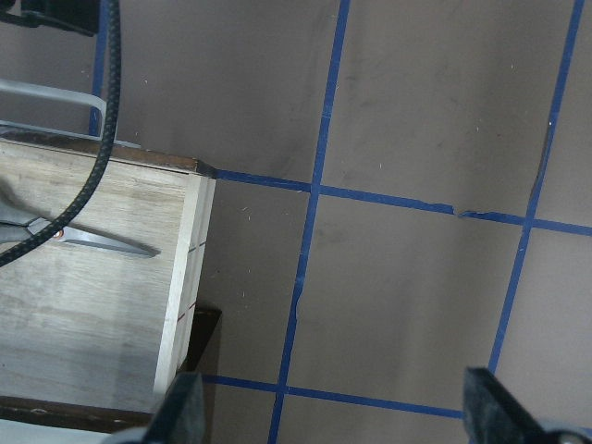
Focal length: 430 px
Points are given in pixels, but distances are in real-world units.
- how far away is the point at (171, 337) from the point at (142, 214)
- Around 10.7 cm
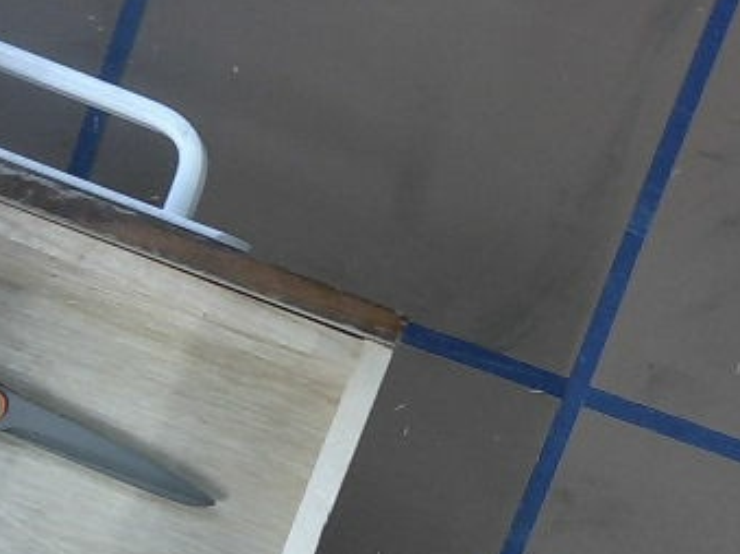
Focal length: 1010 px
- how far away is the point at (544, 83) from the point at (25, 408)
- Around 25.7 cm
